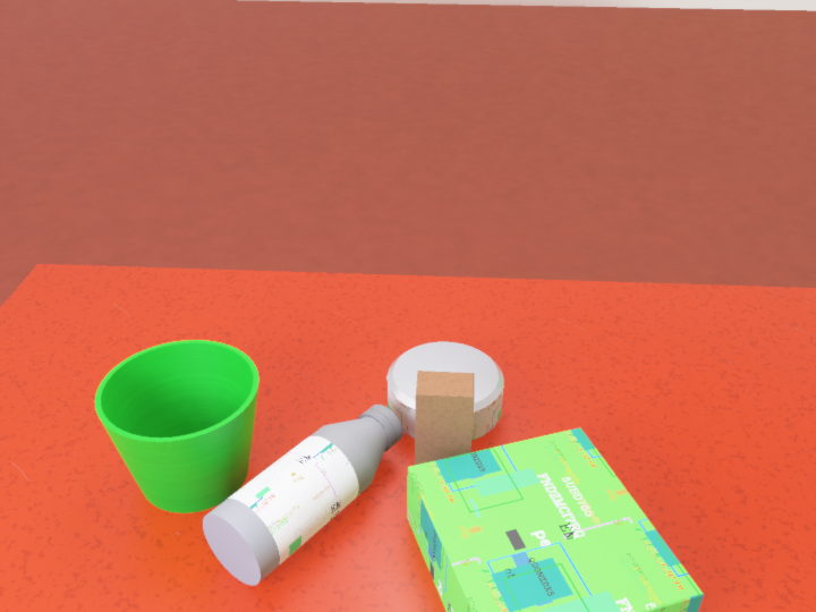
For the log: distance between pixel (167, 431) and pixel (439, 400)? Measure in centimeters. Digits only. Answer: 20.0
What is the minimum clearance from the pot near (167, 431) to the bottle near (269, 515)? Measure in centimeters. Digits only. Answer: 2.0
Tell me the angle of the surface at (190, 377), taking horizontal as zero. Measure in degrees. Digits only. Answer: 79
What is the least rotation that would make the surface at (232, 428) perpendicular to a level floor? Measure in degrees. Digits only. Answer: 10
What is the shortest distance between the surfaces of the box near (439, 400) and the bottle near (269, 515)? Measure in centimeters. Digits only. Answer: 0.9
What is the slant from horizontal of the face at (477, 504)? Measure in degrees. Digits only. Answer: 0
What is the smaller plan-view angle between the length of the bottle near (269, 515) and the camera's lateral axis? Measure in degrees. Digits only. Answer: 51
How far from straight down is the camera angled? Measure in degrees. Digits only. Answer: 56
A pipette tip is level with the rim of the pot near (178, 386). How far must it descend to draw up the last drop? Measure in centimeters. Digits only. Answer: 7.2
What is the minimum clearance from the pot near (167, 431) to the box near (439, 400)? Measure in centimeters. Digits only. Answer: 9.9
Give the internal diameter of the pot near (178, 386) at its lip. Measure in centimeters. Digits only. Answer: 9.3
